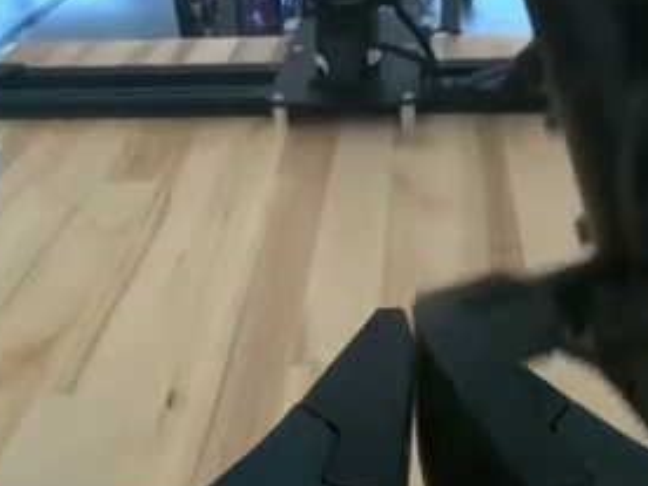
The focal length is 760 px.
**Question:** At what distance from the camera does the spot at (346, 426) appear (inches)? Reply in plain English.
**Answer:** Looking through the camera, the spot at (346, 426) is about 2.7 inches away.

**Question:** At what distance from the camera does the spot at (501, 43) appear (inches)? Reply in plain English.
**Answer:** Looking through the camera, the spot at (501, 43) is about 28.7 inches away.

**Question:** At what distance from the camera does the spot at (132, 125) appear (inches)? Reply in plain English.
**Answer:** Looking through the camera, the spot at (132, 125) is about 25.9 inches away.

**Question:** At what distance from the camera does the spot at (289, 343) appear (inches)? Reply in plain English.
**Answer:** Looking through the camera, the spot at (289, 343) is about 16.6 inches away.

